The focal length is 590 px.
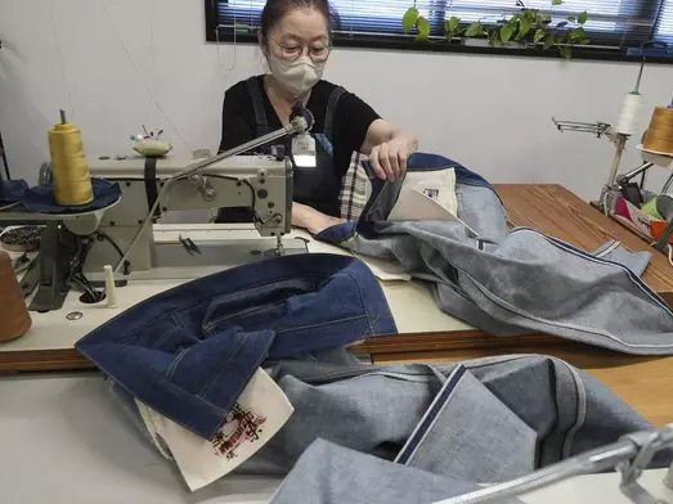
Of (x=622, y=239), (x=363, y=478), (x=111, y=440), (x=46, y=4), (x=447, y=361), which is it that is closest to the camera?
(x=363, y=478)

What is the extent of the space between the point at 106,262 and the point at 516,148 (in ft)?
6.95

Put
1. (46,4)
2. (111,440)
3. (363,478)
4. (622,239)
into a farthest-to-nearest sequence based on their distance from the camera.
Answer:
(46,4) → (622,239) → (111,440) → (363,478)

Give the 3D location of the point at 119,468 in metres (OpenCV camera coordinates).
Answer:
(-0.30, 0.30, 0.80)

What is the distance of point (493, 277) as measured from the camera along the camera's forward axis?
3.52ft

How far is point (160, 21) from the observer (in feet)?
7.57

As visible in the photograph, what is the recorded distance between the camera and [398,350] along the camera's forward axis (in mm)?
1082

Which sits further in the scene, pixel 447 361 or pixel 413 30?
pixel 413 30

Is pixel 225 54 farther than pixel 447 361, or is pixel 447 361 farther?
pixel 225 54

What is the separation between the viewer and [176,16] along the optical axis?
2308 mm

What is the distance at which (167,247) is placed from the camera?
133 cm

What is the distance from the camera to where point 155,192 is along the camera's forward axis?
1.17m

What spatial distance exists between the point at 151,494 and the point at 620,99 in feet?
8.93

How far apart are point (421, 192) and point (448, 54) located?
56.1 inches

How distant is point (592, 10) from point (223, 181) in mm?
2200

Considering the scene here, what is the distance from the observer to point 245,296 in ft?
3.38

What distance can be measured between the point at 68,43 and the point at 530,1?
1.94 m

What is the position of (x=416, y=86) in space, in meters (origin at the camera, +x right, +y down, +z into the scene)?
(0.35, -0.72, 2.58)

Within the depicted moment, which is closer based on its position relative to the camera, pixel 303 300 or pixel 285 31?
pixel 303 300

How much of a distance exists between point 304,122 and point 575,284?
1.98 feet

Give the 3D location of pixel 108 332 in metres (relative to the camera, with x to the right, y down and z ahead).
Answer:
(-0.35, 0.12, 0.91)

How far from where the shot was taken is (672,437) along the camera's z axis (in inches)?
23.8

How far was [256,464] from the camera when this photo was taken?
0.82m
